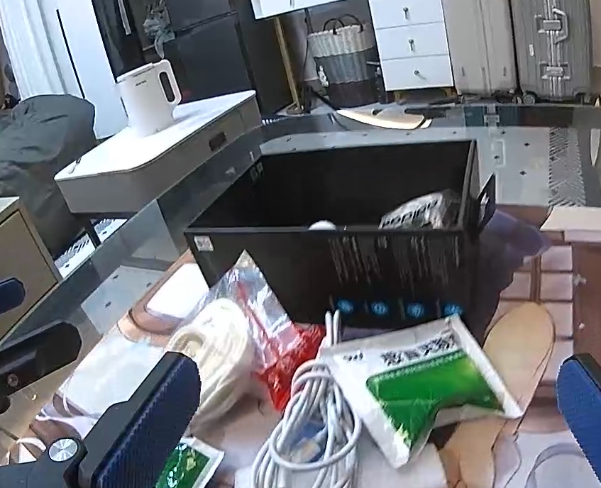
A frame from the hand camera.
- can see the coiled white strap: yes
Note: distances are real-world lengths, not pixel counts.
- range point (x=189, y=254) to point (x=247, y=86): 210.3 centimeters
- depth at the black box at pixel (x=352, y=242): 22.9 centimeters
